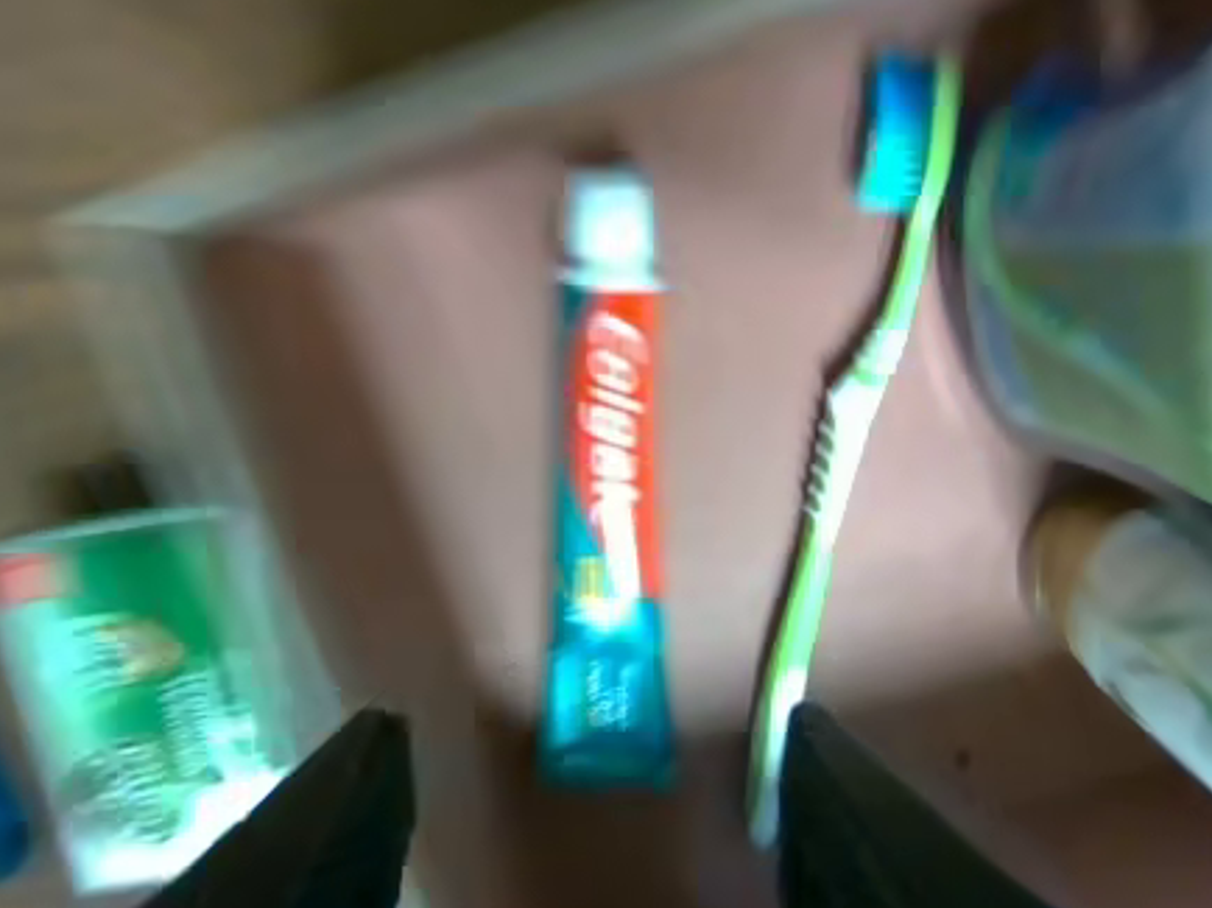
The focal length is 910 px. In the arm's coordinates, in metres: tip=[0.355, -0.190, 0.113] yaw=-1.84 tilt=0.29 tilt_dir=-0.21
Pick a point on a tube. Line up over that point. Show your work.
Tube: pixel (607, 526)
Spot straight below the gripper: (574, 503)
Offset right in the image ≈ 0.008 m
Offset up in the image ≈ -0.005 m
Image right, in the arm's axes = (cos(yaw), sin(yaw)) = (cos(-1.84), sin(-1.84)) = (-0.266, -0.964)
Image up, in the arm's axes = (-sin(yaw), cos(yaw)) = (0.964, -0.266)
Move = offset right × image right + offset up × image up = 0.008 × (-0.266, -0.964) + (-0.005) × (0.964, -0.266) = (-0.007, -0.006) m
New position = tip + move = (0.355, -0.190) + (-0.007, -0.006) = (0.348, -0.196) m
Length of the move = √((-0.007)² + (-0.006)²) = 0.009 m
Already lined up (within 0.02 m)? 0.009 < 0.02, so yes
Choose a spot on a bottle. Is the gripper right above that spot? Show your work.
Bottle: pixel (1179, 264)
Spot straight below the gripper: (574, 503)
Offset right in the image ≈ 0.078 m
Offset up in the image ≈ 0.052 m
Image right, in the arm's axes = (cos(yaw), sin(yaw)) = (cos(-1.84), sin(-1.84)) = (-0.266, -0.964)
Image up, in the arm's axes = (-sin(yaw), cos(yaw)) = (0.964, -0.266)
Move = offset right × image right + offset up × image up = 0.078 × (-0.266, -0.964) + 0.052 × (0.964, -0.266) = (0.029, -0.089) m
New position = tip + move = (0.355, -0.190) + (0.029, -0.089) = (0.384, -0.279) m
Length of the move = √(0.029² + (-0.089)²) = 0.094 m
Lined up (within 0.02 m)? 0.094 ≥ 0.02, so no
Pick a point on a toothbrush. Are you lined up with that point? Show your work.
Toothbrush: pixel (841, 498)
Spot straight below the gripper: (574, 503)
Offset right in the image ≈ 0.064 m
Offset up in the image ≈ -0.001 m
Image right, in the arm's axes = (cos(yaw), sin(yaw)) = (cos(-1.84), sin(-1.84)) = (-0.266, -0.964)
Image up, in the arm's axes = (-sin(yaw), cos(yaw)) = (0.964, -0.266)
Move = offset right × image right + offset up × image up = 0.064 × (-0.266, -0.964) + (-0.001) × (0.964, -0.266) = (-0.018, -0.061) m
New position = tip + move = (0.355, -0.190) + (-0.018, -0.061) = (0.337, -0.251) m
Length of the move = √((-0.018)² + (-0.061)²) = 0.064 m
Lined up (within 0.02 m)? 0.064 ≥ 0.02, so no
